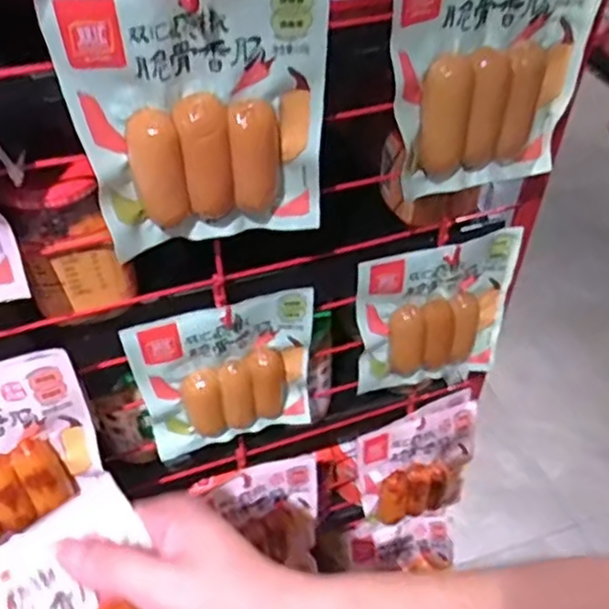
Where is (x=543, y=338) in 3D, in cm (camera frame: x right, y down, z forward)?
(69.2, 10.0, 195.8)

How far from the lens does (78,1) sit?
0.999ft

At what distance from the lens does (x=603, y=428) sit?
1.795 meters

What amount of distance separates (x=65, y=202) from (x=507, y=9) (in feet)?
0.872

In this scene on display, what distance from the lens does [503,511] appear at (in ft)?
5.431

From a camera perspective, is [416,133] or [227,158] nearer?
[227,158]

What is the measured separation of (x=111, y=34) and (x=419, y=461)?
0.496 meters

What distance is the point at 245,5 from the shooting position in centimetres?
32.0

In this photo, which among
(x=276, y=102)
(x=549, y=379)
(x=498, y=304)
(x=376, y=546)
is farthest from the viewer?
(x=549, y=379)

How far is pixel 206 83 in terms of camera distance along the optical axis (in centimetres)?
34.6

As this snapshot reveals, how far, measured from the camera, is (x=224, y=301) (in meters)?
0.464

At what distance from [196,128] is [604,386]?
183.8 cm

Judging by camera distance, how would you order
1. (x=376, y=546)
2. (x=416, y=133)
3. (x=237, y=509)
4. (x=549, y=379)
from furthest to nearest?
(x=549, y=379)
(x=376, y=546)
(x=237, y=509)
(x=416, y=133)

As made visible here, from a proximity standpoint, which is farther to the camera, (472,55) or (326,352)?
(326,352)

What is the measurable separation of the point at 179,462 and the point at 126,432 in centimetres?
6.7

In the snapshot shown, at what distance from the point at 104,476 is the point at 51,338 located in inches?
4.24

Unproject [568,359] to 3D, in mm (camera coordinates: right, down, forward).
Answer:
(760, 160, 1945)

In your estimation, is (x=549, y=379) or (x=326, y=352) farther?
(x=549, y=379)

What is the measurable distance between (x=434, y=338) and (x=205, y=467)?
23.5 centimetres

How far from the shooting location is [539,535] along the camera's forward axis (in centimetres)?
160.6

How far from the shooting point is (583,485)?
1.667 meters

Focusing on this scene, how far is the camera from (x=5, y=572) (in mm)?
337

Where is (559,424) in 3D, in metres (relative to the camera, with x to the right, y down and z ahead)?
(0.680, 0.319, 1.793)
